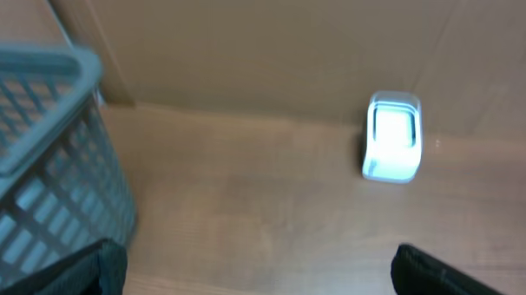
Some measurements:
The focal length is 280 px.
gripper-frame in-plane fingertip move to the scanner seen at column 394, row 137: 231 mm right, 106 mm down
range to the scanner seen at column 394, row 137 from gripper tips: 446 mm
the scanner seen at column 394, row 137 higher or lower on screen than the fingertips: higher
